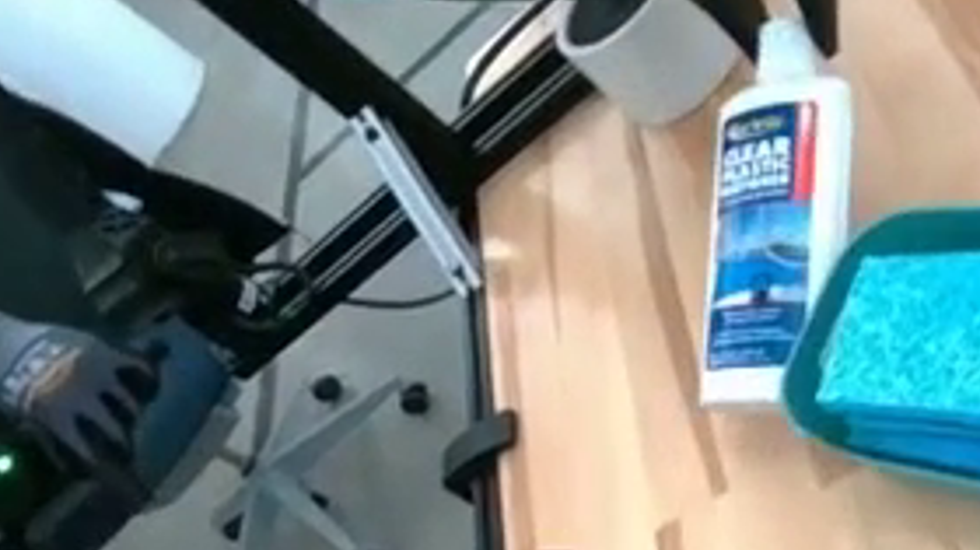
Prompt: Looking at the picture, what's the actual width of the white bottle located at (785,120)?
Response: about 6.0 centimeters

